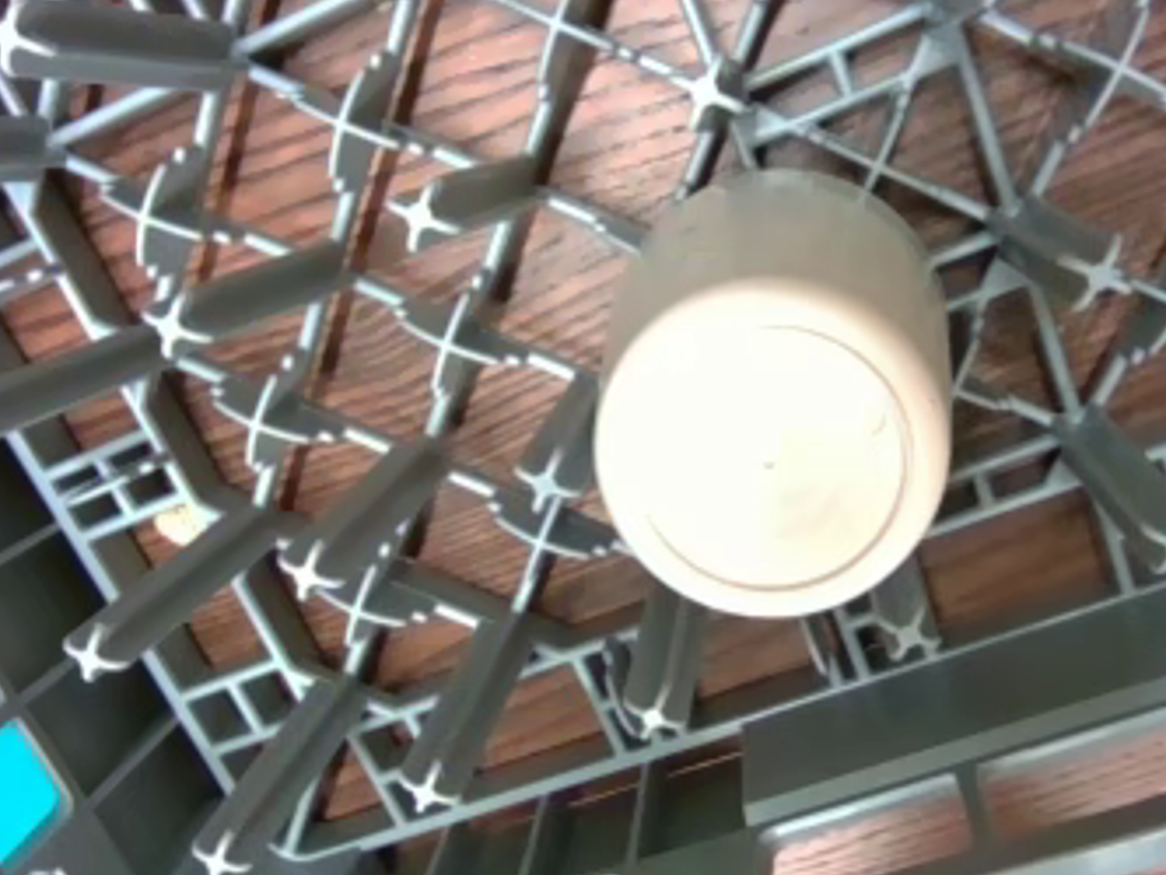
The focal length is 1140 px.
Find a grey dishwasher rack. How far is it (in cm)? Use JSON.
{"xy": [1157, 680], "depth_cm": 25.7}
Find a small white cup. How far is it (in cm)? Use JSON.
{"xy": [768, 432], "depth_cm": 17.5}
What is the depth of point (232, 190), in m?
0.285
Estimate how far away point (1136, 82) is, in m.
0.235
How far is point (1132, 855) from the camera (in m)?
0.221
